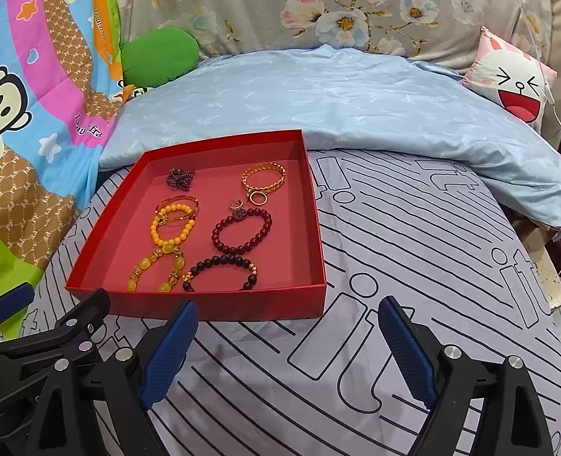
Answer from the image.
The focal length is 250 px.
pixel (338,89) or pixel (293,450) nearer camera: pixel (293,450)
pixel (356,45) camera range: 82.3cm
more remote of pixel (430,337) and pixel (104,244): pixel (104,244)
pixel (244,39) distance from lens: 83.7cm
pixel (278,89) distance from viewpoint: 50.6cm
